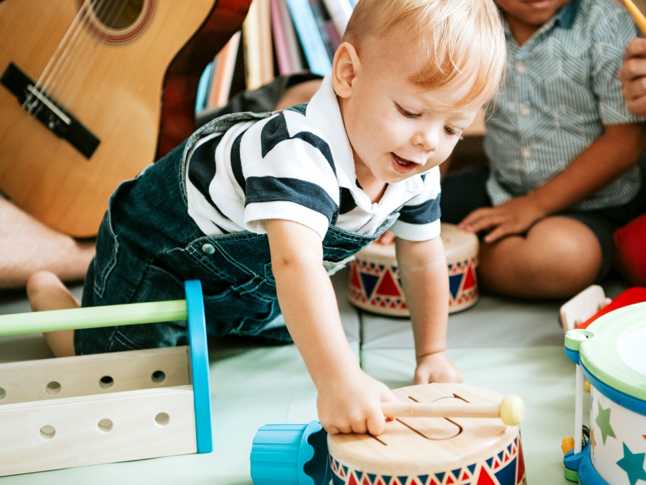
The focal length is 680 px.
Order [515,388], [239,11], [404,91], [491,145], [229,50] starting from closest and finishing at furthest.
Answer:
[404,91]
[515,388]
[239,11]
[491,145]
[229,50]

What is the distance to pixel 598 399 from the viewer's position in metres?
0.55

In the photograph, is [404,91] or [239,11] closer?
[404,91]

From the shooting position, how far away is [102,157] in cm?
111

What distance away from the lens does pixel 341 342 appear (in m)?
0.58

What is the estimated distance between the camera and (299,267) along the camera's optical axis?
60cm

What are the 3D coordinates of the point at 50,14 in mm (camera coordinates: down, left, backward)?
(-363, 434, -1098)

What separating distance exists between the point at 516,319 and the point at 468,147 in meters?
0.58

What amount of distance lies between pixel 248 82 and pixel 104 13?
471 mm

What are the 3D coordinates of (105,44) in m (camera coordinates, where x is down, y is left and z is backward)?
(-0.31, 0.34, -1.08)

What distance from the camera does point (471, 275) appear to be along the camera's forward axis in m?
1.05

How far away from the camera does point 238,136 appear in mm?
754

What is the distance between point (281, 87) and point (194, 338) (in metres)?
0.72

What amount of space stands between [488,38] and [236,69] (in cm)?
102

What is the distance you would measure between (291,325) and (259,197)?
0.12 metres

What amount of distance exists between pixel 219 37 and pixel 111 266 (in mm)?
401

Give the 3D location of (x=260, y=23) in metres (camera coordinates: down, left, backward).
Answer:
(-0.48, 0.14, -1.50)

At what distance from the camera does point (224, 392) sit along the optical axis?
838 millimetres

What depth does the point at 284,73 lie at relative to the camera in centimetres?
151

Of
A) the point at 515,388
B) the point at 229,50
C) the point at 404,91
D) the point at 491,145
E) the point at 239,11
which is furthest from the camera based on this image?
the point at 229,50

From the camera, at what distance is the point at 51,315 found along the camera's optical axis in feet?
2.30

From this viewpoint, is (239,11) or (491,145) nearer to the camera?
(239,11)

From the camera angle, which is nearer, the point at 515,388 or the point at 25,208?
the point at 515,388
